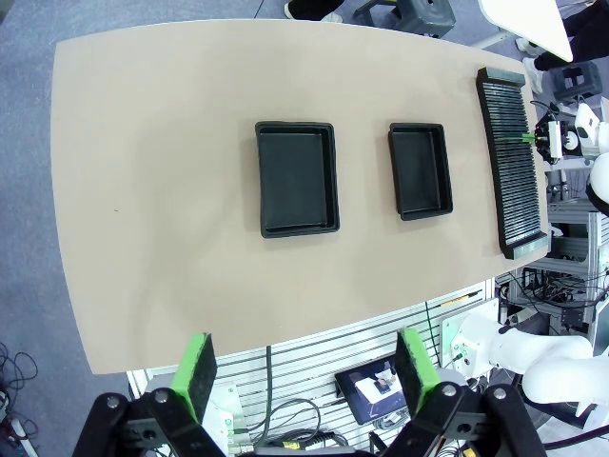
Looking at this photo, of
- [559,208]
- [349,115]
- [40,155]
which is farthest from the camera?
[559,208]

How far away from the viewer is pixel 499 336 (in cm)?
78.9

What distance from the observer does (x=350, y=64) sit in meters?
0.609

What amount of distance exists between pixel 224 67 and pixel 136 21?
1124 mm

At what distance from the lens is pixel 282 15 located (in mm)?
1425

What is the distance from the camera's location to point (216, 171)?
0.544 meters

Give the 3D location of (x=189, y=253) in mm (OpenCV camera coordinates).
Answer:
(-188, 35, 537)

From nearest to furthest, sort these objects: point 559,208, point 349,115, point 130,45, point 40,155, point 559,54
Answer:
1. point 130,45
2. point 349,115
3. point 559,54
4. point 40,155
5. point 559,208

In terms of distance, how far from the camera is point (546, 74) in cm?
218.0

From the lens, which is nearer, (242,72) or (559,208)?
(242,72)

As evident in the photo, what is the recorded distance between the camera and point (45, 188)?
1.131 m

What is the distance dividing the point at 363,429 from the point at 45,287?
135.7 centimetres

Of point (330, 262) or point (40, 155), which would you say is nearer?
point (330, 262)

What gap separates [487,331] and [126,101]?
1.009 meters

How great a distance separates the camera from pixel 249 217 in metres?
0.568

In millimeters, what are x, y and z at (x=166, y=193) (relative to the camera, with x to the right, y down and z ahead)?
(-223, -63, 518)

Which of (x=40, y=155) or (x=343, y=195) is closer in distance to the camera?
(x=343, y=195)

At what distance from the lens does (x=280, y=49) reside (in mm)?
562

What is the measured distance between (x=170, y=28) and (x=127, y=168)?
26.2 centimetres

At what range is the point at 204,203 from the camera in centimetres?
54.0

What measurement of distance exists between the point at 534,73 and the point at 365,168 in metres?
2.408

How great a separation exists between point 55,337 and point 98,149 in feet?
3.918

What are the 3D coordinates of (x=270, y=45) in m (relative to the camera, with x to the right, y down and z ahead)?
(-0.061, -0.341, 0.556)
